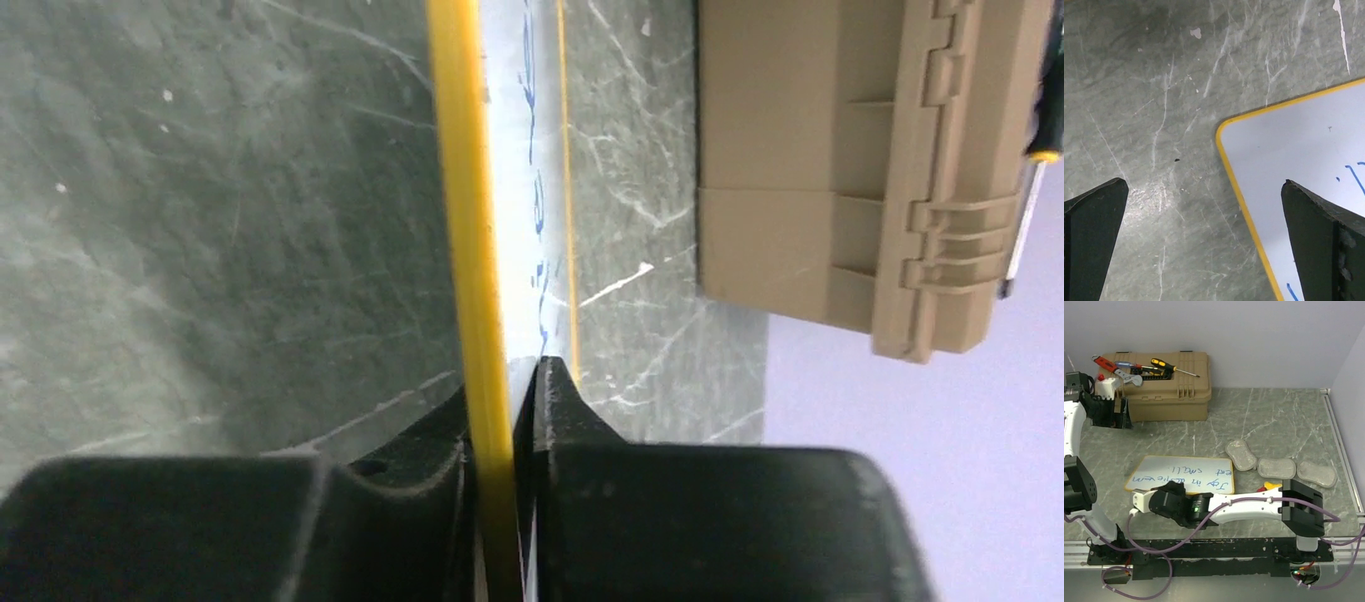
the toolbox near (866, 163) left-right relation to gripper ... right
end effector advance needed to reach the toolbox near (866, 163) (cm) ... 23
